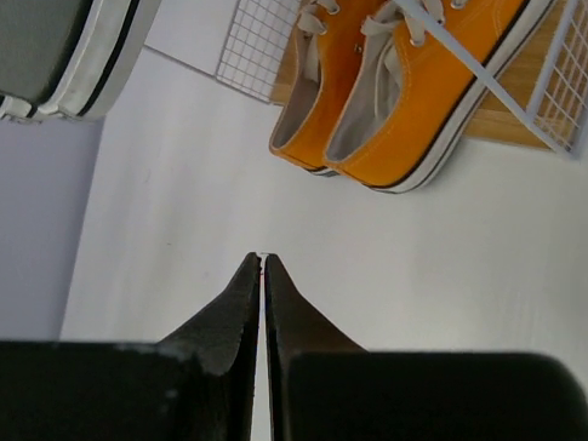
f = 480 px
Prompt: How far does pixel (107, 62) lie from the point of view of this shot? Roughly is fine.
Response: 16 cm

Prompt: Please compute the straight-line distance between pixel (107, 62) and pixel (224, 333). Roughly is fine.
Response: 12 cm

Prompt: I'd like the distance from the camera to pixel (224, 333). Roughly is fine.
Response: 8 cm

Prompt: What is the depth value of pixel (39, 24)? Roughly is fine.
Response: 15 cm

Prompt: What distance separates pixel (380, 184) from the camera? Roughly is fine.
Response: 33 cm

